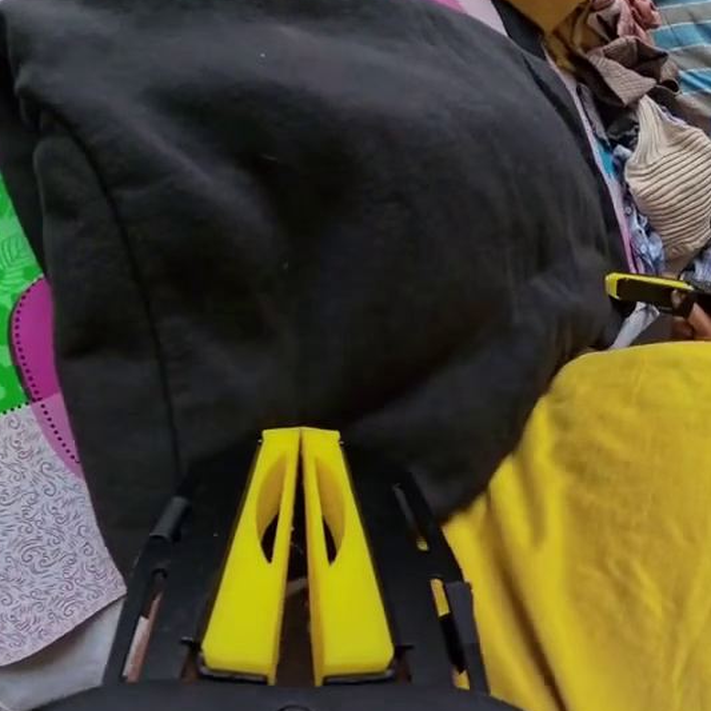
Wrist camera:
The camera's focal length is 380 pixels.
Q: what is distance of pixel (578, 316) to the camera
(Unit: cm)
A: It's roughly 26.3 cm from the lens.
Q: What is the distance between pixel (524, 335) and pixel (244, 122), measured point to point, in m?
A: I'd say 0.185 m.
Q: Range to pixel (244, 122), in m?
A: About 0.129 m.
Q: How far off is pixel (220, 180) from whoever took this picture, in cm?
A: Its depth is about 12.8 cm.
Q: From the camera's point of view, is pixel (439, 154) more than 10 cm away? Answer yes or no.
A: yes
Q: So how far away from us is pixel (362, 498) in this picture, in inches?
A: Pixel (362, 498) sits about 3.6 in away.
